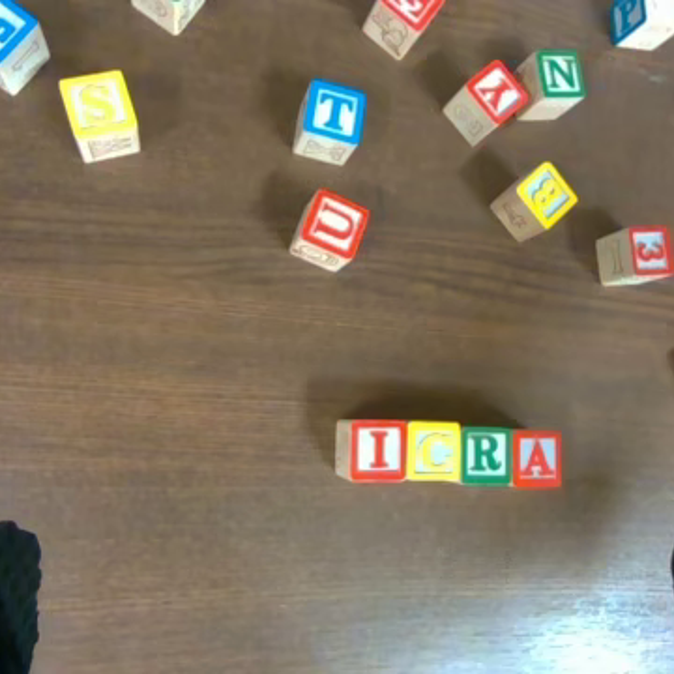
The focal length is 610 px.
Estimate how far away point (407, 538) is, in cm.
34.1
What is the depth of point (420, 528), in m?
0.343
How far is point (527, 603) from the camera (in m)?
0.355
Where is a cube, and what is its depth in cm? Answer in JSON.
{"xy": [98, 102], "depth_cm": 29.3}
